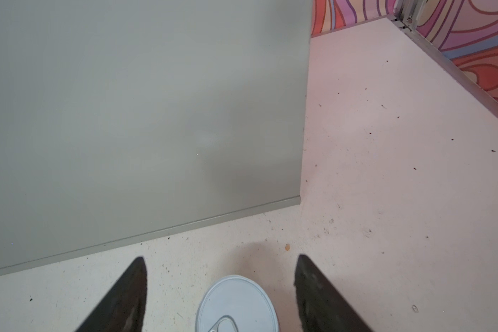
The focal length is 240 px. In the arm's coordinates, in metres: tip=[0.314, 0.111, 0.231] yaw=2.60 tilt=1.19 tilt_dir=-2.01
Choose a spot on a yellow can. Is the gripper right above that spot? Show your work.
Yellow can: pixel (236, 311)
Spot straight below the gripper: (259, 314)
Offset right in the image ≈ -0.020 m
Offset up in the image ≈ 0.003 m
Image right, in the arm's axes = (cos(yaw), sin(yaw)) = (cos(2.60), sin(2.60)) = (-0.857, 0.516)
Image up, in the arm's axes = (-sin(yaw), cos(yaw)) = (-0.516, -0.857)
Move = offset right * image right + offset up * image up = -0.020 * (-0.857, 0.516) + 0.003 * (-0.516, -0.857) = (0.016, -0.013) m
Goal = tip + move = (0.314, 0.111) + (0.016, -0.013) = (0.330, 0.098) m
Distance to move = sqrt(0.016^2 + (-0.013)^2) = 0.021 m
Lined up (within 0.02 m)? 0.021 >= 0.02, so no
